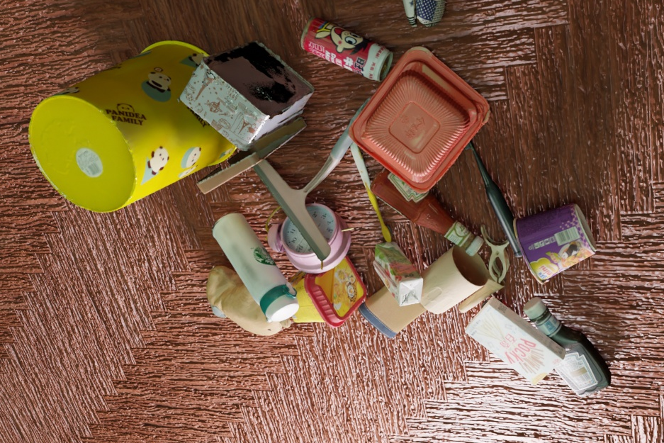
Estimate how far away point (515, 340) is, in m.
1.100
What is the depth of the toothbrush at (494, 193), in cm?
103.3
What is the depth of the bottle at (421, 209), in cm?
106.8
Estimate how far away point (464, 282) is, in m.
1.073
